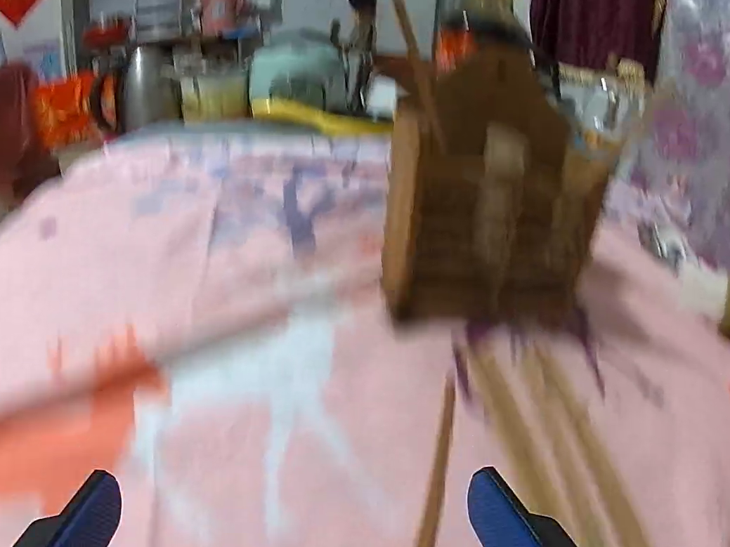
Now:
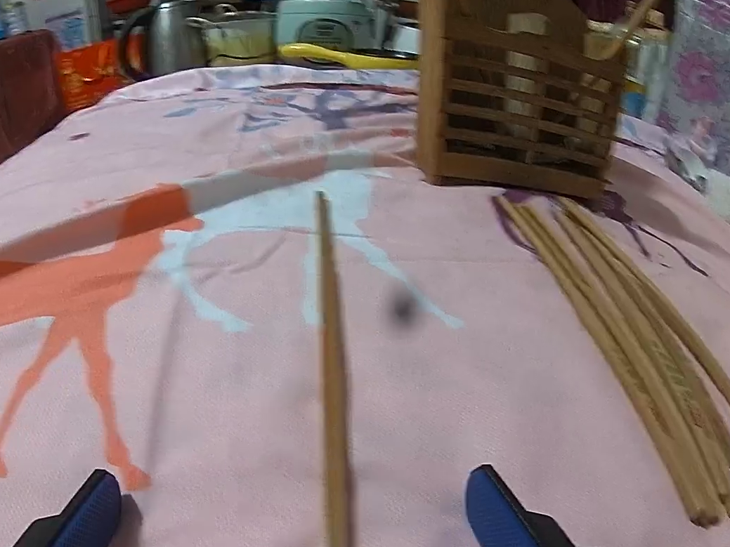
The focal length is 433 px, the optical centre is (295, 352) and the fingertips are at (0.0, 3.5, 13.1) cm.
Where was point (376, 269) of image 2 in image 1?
[333, 454]
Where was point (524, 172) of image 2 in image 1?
[489, 303]
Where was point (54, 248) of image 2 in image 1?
[35, 411]
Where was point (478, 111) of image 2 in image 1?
[445, 254]
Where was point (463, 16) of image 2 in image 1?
[436, 155]
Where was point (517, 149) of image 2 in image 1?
[484, 280]
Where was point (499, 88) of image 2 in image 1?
[469, 227]
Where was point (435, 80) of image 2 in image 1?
[405, 217]
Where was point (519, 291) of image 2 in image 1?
[463, 474]
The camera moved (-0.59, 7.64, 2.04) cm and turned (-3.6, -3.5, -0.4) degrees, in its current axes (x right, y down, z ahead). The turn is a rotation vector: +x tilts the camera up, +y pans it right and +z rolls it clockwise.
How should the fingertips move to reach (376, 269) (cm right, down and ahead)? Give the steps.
Same point in image 1: (333, 454)
Lens distortion: small
Without the rotation = (333, 454) rotated by (3.6, 3.5, 0.4) degrees = (359, 427)
Shift in y = 427 − 269 = 158 px
Pixels from centre = 427 − 352 = 75 px
Depth = (focal length × move down − pixels from centre × move ahead) ÷ shift = (433 × 7.64 − 75 × 2.04) ÷ 158 = (3308.12 − 153) ÷ 158 = 3155.12 ÷ 158 = 20.0 cm
Right of the camera ≈ 3.8 cm
Down from the camera ≈ -4.0 cm
Offset = (right, down, depth) − fingertips = (3.8, -4.0, 20.0) − (0.0, 3.5, 13.1) = (3.8, -7.5, 6.9) cm
Between the fingers? no
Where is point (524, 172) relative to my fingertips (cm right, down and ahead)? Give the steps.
Same point in image 1: (489, 303)
Lens distortion: too large to triangulate
Estimated depth ≈ 24.9 cm
Right of the camera ≈ 15.7 cm
Down from the camera ≈ -12.4 cm
Offset = (right, down, depth) − fingertips = (15.7, -12.4, 24.9) − (0.0, 3.5, 13.1) = (15.7, -15.9, 11.8) cm
Between the fingers? no
